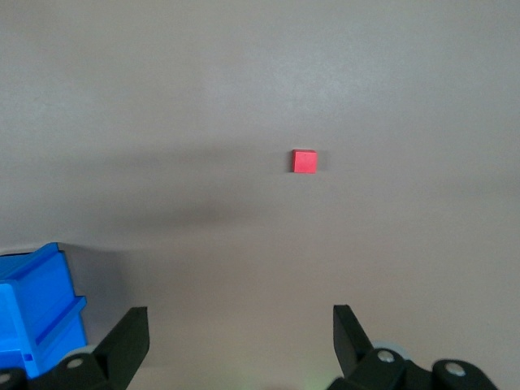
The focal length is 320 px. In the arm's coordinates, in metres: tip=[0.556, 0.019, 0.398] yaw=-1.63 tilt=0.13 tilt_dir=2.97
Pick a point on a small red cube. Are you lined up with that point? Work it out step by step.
Small red cube: at (304, 158)
Spot straight below the gripper: (256, 174)
Error right in the picture: about 0.080 m
Error up in the picture: about 0.031 m
Picture right, in the arm's axes = (cos(yaw), sin(yaw)) = (cos(-1.63), sin(-1.63)) = (-0.059, -0.998)
Picture up, in the arm's axes = (-sin(yaw), cos(yaw)) = (0.998, -0.059)
Move = error right * picture right + error up * picture up = 0.080 * (-0.059, -0.998) + 0.031 * (0.998, -0.059) = (0.026, -0.082) m
New position = tip + move = (0.556, 0.019) + (0.026, -0.082) = (0.582, -0.063) m
Length of the move = sqrt(0.026^2 + (-0.082)^2) = 0.086 m
Lined up (within 0.02 m)? 0.086 >= 0.02, so no
